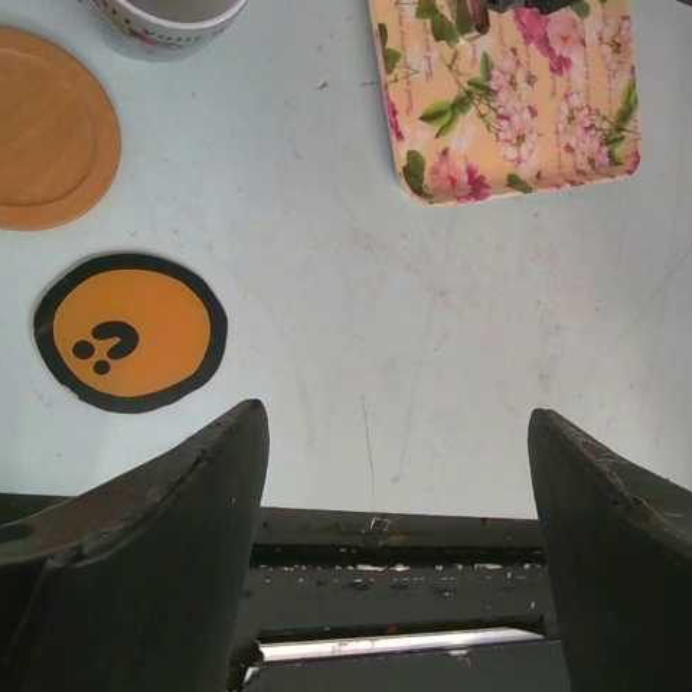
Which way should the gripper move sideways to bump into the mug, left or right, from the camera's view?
left
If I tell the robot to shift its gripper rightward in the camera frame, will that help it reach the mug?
no
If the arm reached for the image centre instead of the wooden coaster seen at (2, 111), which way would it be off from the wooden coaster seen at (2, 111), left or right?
right
